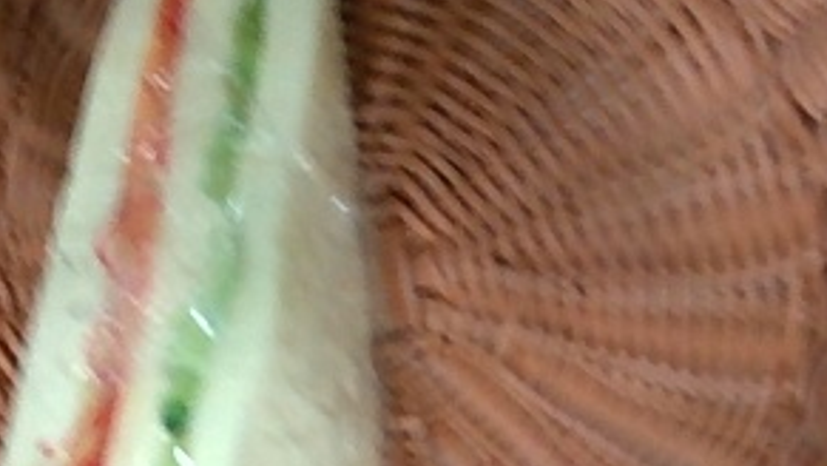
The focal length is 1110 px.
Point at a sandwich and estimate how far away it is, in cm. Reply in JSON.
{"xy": [200, 288], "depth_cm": 20.2}
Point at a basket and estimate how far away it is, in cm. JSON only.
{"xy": [754, 188], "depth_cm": 24.8}
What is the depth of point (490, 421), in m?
0.287
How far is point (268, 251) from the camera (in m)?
0.208
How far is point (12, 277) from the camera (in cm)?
31.3
